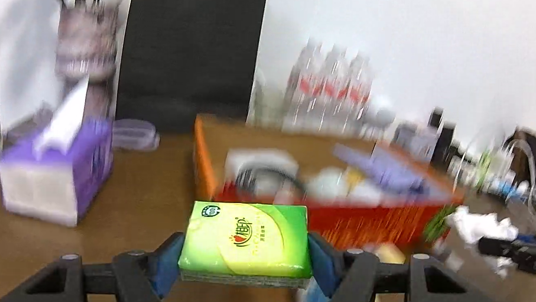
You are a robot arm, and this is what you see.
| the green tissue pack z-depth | 14 centimetres. |
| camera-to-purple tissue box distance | 26 centimetres. |
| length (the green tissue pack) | 6 centimetres. |
